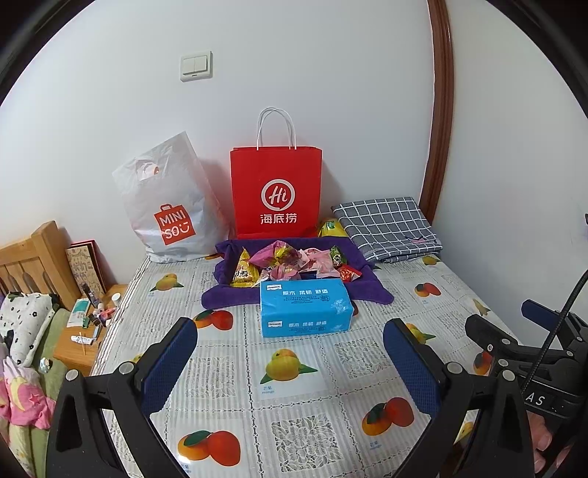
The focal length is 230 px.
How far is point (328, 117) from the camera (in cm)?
56.2
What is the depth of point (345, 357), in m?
0.34
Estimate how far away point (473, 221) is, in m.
0.56
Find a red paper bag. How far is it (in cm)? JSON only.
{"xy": [276, 181], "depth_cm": 53.7}
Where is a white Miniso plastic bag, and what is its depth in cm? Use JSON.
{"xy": [170, 203], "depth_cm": 47.0}
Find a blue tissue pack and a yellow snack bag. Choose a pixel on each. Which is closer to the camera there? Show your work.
Blue tissue pack: pixel (311, 306), depth ~ 36.2 cm
Yellow snack bag: pixel (246, 276), depth ~ 47.7 cm
Compare the depths: 36.2 < 47.7
Closer: blue tissue pack
